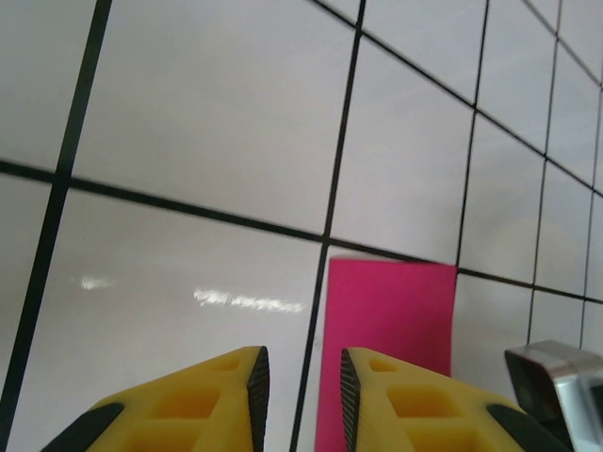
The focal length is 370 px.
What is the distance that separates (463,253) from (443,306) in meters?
0.035

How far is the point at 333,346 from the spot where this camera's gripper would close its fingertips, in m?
0.075

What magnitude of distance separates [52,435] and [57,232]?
0.193ft

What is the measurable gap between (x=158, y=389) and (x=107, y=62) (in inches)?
3.89

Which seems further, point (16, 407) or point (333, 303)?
point (333, 303)

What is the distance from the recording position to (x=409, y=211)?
19.4cm

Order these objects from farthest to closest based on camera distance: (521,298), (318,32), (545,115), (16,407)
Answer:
(545,115), (521,298), (318,32), (16,407)

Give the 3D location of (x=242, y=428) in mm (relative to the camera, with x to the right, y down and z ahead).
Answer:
(-10, 35, 65)

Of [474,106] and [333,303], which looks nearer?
[333,303]

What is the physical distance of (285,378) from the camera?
0.151 metres

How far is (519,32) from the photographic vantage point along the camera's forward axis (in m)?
0.260

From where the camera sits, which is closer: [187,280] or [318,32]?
[187,280]

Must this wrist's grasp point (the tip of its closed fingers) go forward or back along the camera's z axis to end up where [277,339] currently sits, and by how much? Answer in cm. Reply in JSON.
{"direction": "forward", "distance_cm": 5.5}

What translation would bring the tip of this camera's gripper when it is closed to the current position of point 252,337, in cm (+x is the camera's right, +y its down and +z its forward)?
(-2.0, 0.8, 4.9)

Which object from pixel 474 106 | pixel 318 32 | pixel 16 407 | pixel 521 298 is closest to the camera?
pixel 16 407

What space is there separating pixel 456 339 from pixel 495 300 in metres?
0.046

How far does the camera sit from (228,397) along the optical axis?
0.067 metres

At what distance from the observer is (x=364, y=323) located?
0.577ft

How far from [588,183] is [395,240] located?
26.1 centimetres

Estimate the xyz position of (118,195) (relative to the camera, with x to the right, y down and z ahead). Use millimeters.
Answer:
(-57, -10, 116)

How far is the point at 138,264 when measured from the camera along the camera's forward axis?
120 millimetres

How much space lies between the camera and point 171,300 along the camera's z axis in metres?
0.126

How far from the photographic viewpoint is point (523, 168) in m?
0.264

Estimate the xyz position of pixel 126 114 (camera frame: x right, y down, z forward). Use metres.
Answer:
(-0.055, -0.036, 0.117)

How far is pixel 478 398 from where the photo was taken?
0.065m

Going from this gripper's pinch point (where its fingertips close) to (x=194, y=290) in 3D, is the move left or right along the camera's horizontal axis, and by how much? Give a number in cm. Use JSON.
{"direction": "left", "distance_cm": 3.8}

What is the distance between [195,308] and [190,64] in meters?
0.085
